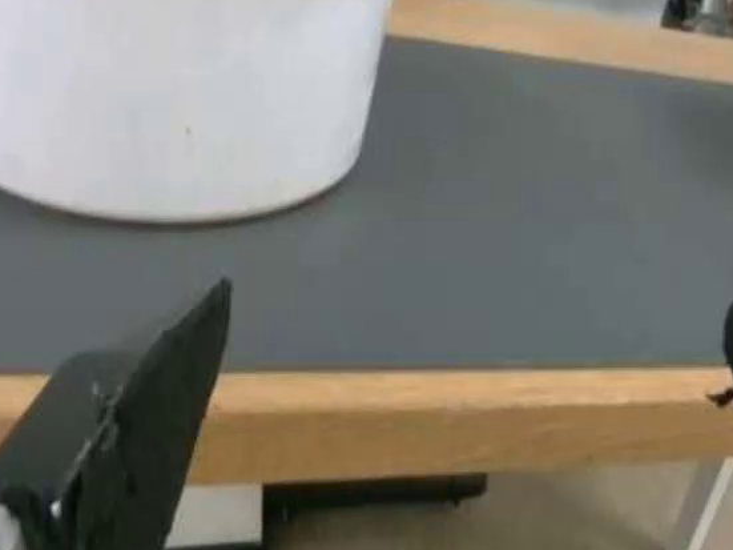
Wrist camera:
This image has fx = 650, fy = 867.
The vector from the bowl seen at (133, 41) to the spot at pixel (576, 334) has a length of 19.4 cm.
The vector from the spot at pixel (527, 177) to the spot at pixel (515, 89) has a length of 14.0 cm.
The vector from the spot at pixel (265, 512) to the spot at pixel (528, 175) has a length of 92.7 cm.
